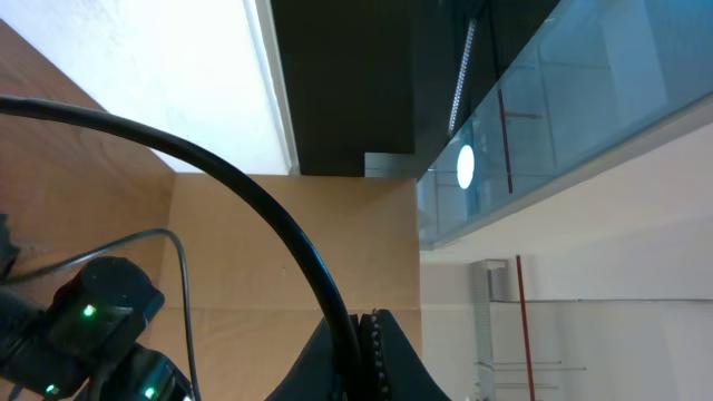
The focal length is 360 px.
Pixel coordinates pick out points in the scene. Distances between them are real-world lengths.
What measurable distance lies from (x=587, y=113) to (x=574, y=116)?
0.07 meters

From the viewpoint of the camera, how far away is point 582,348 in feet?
9.27

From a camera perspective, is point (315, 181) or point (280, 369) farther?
point (315, 181)

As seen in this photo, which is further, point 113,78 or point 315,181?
point 315,181

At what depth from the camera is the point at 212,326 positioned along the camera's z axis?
103.5 cm

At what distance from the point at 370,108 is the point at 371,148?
202 mm

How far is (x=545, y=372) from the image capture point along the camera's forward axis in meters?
2.92

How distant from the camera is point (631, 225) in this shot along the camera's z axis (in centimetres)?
185.2

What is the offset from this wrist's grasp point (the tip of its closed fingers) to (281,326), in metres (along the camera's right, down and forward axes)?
(-0.223, 0.329, 0.946)

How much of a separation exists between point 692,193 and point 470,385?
2609 millimetres

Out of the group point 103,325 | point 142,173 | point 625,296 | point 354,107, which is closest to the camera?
point 103,325

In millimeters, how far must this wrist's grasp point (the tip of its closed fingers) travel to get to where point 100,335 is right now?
301

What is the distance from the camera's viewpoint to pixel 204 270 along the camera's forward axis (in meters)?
1.07

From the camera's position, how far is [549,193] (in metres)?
1.40

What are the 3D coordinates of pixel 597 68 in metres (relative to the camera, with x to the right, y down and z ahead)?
(0.755, -0.419, 1.133)

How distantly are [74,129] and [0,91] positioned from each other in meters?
0.15

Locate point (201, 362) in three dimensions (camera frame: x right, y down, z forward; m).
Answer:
(-0.443, 0.454, 1.008)

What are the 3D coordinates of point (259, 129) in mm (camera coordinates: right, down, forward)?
(-242, -173, 876)

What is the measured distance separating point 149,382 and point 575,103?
4.581 ft

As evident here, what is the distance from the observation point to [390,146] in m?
1.02

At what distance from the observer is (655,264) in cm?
206.4

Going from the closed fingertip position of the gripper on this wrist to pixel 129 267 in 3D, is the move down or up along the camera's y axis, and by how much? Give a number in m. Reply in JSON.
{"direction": "down", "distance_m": 0.027}

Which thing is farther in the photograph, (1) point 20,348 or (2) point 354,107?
(2) point 354,107

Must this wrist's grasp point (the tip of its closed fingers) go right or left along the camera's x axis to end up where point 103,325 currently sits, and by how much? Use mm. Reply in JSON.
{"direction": "left", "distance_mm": 207}

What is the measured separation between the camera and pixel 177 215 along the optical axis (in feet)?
3.65

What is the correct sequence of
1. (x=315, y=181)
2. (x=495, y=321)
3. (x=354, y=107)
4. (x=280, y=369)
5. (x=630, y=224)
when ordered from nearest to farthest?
(x=354, y=107), (x=280, y=369), (x=315, y=181), (x=630, y=224), (x=495, y=321)

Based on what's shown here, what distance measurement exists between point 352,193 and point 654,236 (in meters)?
1.92
